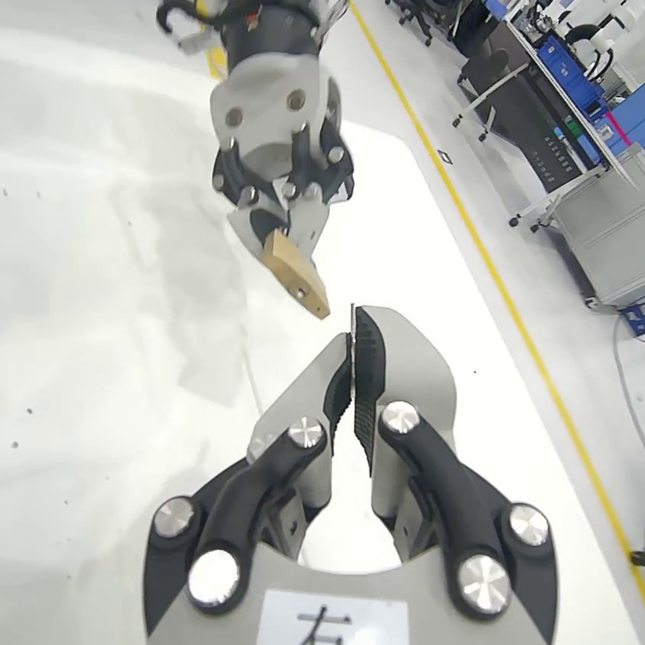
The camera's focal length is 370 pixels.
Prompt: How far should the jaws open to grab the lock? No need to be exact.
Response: ~0.02 m.

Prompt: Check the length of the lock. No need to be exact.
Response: ~0.05 m.

